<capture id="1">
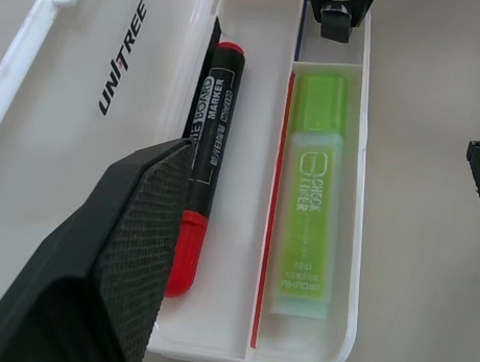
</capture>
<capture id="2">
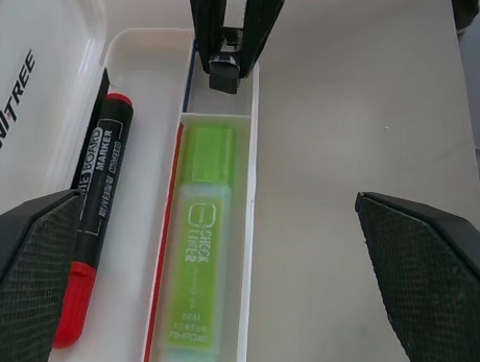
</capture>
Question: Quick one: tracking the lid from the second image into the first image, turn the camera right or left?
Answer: right

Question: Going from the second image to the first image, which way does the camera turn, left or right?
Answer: left

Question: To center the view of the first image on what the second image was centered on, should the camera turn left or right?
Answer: right

